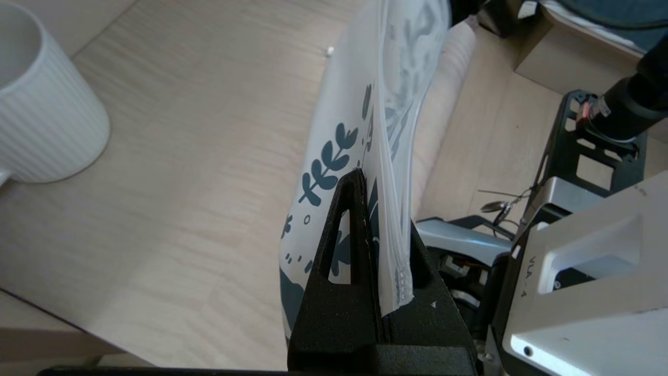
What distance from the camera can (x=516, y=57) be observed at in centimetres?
148.1

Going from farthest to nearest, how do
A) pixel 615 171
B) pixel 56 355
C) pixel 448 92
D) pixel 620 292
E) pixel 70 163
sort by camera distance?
pixel 615 171, pixel 448 92, pixel 620 292, pixel 70 163, pixel 56 355

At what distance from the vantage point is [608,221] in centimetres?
35.9

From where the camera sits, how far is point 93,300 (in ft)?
0.792

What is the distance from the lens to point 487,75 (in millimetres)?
1410

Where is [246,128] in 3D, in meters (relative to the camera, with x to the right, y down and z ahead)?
(-0.081, -0.059, 0.318)

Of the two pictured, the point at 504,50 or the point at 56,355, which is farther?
the point at 504,50

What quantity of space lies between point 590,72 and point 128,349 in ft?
5.311

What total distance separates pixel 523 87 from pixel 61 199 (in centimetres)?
159.7

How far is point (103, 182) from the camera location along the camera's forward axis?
0.906 feet

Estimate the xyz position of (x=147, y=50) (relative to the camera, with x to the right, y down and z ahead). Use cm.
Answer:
(-18.4, -14.0, 33.6)

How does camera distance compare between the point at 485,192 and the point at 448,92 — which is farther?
the point at 485,192

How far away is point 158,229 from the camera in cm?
26.8

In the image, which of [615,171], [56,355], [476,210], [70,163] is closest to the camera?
[56,355]

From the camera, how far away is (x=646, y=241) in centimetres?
30.0

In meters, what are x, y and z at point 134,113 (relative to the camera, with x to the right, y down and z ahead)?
(-0.179, -0.071, 0.306)

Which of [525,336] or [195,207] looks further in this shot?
[525,336]

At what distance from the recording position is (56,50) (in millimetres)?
229

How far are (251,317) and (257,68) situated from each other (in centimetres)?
24.0

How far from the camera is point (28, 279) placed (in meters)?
0.241

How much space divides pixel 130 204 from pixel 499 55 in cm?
160.2

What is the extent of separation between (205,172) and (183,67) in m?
0.119

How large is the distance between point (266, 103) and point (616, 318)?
1.222ft
